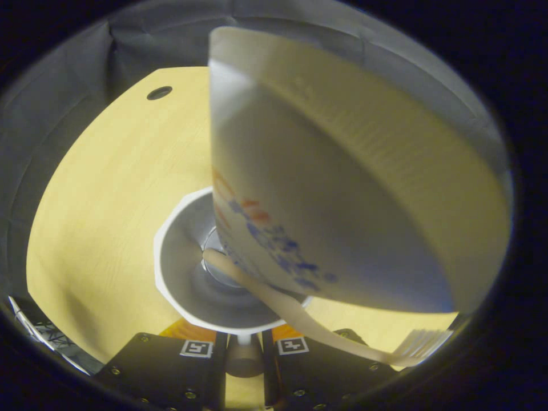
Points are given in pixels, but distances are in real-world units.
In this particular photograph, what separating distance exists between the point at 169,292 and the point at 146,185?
0.569 ft

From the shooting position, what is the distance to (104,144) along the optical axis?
0.610ft

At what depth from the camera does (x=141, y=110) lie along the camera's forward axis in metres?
0.21

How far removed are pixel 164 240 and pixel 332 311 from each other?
0.634ft

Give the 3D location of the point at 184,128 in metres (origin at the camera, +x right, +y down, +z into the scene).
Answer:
(-0.118, -0.124, 0.211)

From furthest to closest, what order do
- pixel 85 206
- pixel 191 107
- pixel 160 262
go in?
pixel 191 107 → pixel 85 206 → pixel 160 262

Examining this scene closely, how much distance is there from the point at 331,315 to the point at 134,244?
24.3 centimetres

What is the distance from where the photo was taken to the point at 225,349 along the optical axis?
60mm

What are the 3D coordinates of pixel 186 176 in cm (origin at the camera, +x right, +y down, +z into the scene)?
(-9.8, -3.9, 19.0)

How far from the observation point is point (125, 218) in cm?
16.3

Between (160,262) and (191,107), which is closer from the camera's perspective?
(160,262)

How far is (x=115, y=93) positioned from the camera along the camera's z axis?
32.4cm

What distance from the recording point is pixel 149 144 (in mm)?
196

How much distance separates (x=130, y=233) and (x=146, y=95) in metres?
0.30

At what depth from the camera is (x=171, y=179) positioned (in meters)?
0.19

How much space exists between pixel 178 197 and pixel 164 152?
3.09 inches

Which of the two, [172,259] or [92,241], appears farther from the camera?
[92,241]

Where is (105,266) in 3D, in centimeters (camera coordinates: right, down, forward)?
(-20.0, 8.6, 14.0)

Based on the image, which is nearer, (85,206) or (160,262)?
(160,262)

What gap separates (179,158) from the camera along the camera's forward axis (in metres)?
0.20

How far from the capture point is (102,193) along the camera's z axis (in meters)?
0.17

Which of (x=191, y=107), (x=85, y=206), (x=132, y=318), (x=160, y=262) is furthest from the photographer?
(x=191, y=107)

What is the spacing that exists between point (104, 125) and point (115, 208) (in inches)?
8.52
